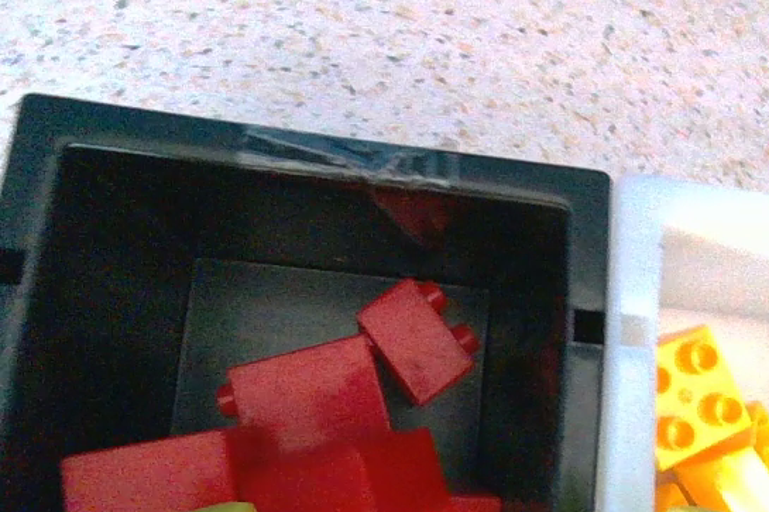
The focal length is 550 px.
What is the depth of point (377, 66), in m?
0.198
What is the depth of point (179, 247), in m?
0.161
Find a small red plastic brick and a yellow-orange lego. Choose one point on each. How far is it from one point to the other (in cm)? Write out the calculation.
Small red plastic brick: pixel (428, 357), depth ≈ 15.2 cm
Yellow-orange lego: pixel (700, 411), depth ≈ 15.2 cm
Difference across the image ≈ 7.7 cm
Depth difference = 15.2 - 15.2 = 0.0 cm
Distance = sqrt(difference across the image^2 + depth difference^2) = sqrt(7.7^2 + 0.0^2) = 7.7 cm
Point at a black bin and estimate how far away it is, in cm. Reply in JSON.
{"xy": [179, 248], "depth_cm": 16.2}
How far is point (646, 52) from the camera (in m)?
0.214
